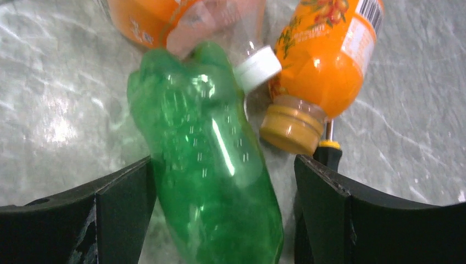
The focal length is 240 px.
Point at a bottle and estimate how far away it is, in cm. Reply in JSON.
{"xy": [217, 198], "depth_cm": 11.0}
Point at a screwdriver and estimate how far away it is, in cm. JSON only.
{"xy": [327, 154], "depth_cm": 17.4}
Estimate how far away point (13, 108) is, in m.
0.136
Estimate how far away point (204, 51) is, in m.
0.124
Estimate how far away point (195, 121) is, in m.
0.110
